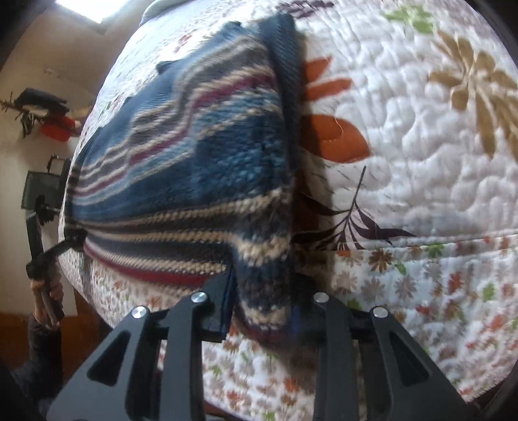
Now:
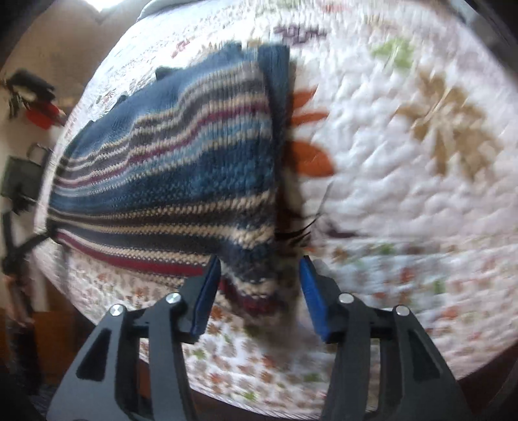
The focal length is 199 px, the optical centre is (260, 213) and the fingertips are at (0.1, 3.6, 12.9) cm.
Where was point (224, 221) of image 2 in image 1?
[230, 226]
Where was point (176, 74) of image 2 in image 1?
[174, 65]
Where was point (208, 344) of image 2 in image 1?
[225, 361]
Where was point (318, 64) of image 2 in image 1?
[329, 33]
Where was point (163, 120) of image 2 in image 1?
[160, 114]
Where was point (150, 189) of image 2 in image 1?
[150, 192]
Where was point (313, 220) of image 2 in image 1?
[346, 216]
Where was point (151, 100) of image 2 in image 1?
[149, 96]
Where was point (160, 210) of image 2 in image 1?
[162, 216]
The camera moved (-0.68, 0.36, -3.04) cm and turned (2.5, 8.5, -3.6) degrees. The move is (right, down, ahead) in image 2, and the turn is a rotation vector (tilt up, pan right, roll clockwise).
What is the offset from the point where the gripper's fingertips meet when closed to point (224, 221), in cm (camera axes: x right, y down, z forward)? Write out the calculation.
In image 1: (230, 226)
Lens distortion: small
Without the rotation = (230, 226) rotated by (-2.5, -8.5, 3.6) degrees = (198, 232)
Parallax in x = 198 - 224 = -26 px
Pixels from centre = 198 - 260 = -62 px
Depth = (focal length · move right - pixels from centre · move ahead) / parallax = (199 · (-0.68) - (-62) · (-3.04)) / (-26) = (-135.32 - 188.48) / (-26) = -323.8 / (-26) = 12.5 cm
Right of the camera = (x - centre x) · depth / focal length = (224 - 260) · 12.5 / 199 = -2.3 cm
Down from the camera = (y - centre y) · depth / focal length = (221 - 213) · 12.5 / 199 = 0.5 cm
From the fingertips = (right, down, depth) - fingertips = (-2.3, 0.5, 12.5) - (0.1, 3.6, 12.9) = (-2.4, -3.1, -0.4) cm
Would the fingertips close on that exact spot? no
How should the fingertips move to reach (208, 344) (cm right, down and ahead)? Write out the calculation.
In image 1: (225, 361)
Lens distortion: too large to triangulate
Estimated depth ≈ 13.8 cm
Right of the camera ≈ -4.4 cm
Down from the camera ≈ 11.1 cm
From the fingertips = (right, down, depth) - fingertips = (-4.4, 11.1, 13.8) - (0.1, 3.6, 12.9) = (-4.5, 7.5, 0.9) cm
Would the fingertips close on that exact spot? no
